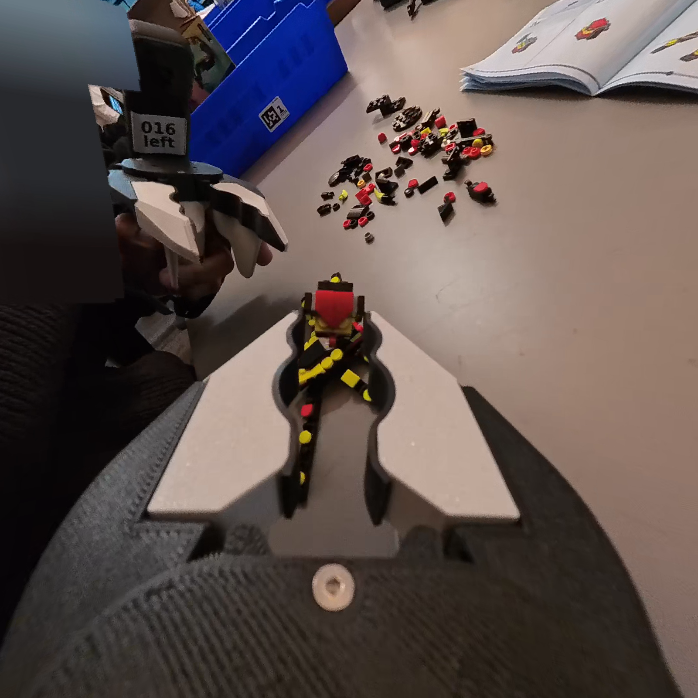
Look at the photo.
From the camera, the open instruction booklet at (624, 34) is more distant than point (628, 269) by 0.06 meters.
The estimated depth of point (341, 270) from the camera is 0.30 meters.
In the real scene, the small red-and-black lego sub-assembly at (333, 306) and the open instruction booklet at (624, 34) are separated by 0.29 meters, point to point.
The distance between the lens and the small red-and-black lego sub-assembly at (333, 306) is 0.15 meters.
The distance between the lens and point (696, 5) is 0.23 meters.
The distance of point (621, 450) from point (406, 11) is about 0.67 meters.
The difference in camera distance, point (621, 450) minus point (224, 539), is 0.08 meters.
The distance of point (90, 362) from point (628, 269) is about 0.40 meters.
